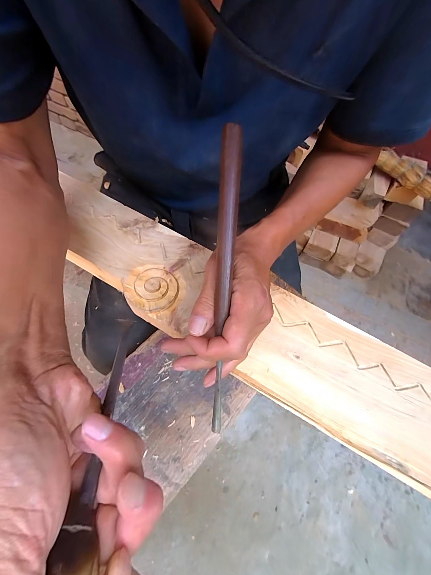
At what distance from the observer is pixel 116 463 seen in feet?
0.39

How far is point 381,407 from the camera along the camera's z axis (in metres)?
0.23

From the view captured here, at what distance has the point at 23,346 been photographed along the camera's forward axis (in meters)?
0.14

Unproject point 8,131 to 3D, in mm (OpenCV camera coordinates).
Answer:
(-191, -144, 208)

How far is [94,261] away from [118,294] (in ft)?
0.20

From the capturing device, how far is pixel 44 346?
0.478 feet

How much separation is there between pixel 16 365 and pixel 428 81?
41.3 centimetres

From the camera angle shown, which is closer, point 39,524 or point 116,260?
point 39,524

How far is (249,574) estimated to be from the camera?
59.2cm

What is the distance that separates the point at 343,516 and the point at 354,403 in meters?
0.72

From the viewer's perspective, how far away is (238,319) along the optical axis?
0.591 ft

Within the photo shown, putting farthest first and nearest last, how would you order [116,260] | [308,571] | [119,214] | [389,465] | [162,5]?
[308,571]
[119,214]
[116,260]
[389,465]
[162,5]

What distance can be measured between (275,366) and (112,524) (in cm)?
17.5

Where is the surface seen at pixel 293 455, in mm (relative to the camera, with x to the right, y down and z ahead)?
(244, 526, 703)

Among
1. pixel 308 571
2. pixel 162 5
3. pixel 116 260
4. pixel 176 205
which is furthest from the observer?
pixel 308 571

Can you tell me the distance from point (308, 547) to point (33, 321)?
91.2 centimetres

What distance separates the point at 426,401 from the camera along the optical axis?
236 millimetres

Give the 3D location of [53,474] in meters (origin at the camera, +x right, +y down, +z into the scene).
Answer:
(-0.073, 0.085, 0.102)

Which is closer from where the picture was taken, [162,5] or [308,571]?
[162,5]

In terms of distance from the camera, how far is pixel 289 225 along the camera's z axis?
26.5 cm

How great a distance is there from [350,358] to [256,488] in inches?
26.35

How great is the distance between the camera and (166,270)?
290 mm

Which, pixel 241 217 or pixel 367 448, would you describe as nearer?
pixel 367 448
